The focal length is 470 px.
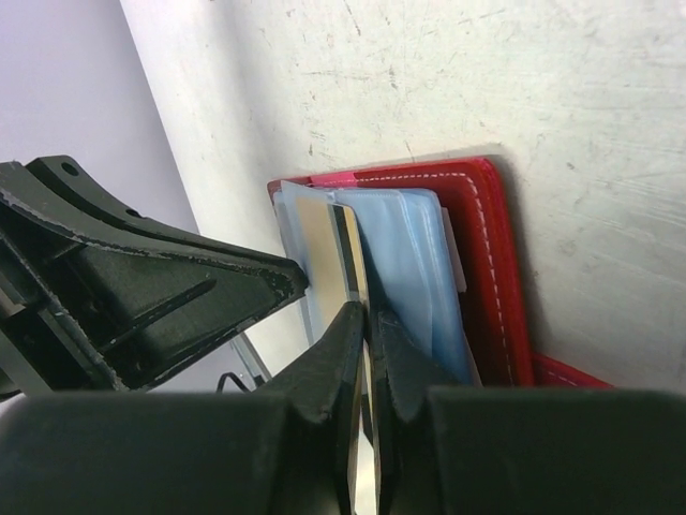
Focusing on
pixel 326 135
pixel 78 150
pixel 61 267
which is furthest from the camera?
pixel 78 150

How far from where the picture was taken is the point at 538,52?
0.069 metres

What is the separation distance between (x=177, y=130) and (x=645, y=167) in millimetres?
483

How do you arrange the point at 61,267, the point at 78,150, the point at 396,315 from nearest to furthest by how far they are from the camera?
the point at 396,315 → the point at 61,267 → the point at 78,150

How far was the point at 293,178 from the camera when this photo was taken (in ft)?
0.646

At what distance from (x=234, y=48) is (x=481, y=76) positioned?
160mm

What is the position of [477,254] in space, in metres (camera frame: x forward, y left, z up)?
(0.095, -0.028, 0.001)

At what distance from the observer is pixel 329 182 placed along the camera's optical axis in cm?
16.0

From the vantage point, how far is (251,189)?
0.278 meters

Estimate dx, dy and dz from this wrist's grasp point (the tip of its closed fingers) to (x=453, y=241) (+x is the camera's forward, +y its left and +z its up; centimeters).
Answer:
(-4.8, -1.7, 2.1)

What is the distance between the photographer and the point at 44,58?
0.551 m

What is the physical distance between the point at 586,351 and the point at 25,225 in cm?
18.9

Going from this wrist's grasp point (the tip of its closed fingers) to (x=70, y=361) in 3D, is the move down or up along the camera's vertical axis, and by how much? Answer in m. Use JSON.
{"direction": "down", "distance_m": 0.021}

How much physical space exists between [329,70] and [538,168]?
0.259ft

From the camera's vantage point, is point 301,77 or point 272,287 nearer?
point 301,77

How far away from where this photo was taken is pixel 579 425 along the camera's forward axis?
31 millimetres

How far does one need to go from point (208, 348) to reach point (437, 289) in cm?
12.0

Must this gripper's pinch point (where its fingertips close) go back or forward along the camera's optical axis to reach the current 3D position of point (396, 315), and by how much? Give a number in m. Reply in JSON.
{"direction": "back", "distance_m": 0.021}

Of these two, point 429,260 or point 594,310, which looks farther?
point 429,260

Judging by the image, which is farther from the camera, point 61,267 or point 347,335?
point 61,267

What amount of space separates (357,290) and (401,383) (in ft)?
0.231

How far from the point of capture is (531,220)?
0.083m

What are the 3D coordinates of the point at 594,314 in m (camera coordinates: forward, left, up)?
(0.077, -0.043, -0.010)

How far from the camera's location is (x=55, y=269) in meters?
0.181

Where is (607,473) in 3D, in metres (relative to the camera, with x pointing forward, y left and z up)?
(0.028, -0.017, -0.014)

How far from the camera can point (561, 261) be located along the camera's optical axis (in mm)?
80

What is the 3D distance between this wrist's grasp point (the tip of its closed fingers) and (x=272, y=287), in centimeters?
5.8
